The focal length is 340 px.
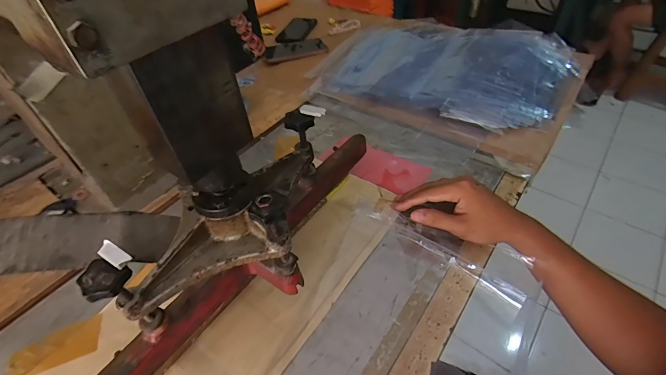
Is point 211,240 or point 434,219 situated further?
point 434,219

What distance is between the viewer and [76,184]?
59.1 cm

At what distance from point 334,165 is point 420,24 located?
685 millimetres

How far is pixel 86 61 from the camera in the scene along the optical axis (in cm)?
17.6

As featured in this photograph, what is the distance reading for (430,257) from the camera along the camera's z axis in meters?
0.435

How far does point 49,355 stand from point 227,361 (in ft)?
0.696

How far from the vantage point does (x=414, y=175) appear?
0.552 meters

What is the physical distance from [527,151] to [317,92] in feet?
1.378

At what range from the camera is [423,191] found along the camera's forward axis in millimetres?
461

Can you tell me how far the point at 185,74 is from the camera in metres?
0.226

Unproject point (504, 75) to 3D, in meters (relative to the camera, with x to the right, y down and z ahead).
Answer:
(0.344, -0.223, 0.683)

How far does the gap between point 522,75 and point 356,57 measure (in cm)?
35.0

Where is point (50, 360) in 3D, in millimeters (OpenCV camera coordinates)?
(-320, 195, 386)

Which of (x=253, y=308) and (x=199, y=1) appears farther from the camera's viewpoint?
(x=253, y=308)

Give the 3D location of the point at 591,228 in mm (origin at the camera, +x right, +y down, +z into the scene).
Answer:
(1296, 205, 1709)

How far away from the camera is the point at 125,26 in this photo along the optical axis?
183 mm

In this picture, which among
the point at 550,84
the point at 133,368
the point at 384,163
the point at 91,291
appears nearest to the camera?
the point at 91,291

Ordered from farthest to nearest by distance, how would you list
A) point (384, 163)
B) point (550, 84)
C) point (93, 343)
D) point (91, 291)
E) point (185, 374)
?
point (550, 84), point (384, 163), point (93, 343), point (185, 374), point (91, 291)

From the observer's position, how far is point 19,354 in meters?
0.396

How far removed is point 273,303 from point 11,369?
297mm

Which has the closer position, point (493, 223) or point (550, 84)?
point (493, 223)

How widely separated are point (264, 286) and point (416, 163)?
314mm

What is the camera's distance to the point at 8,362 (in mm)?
389
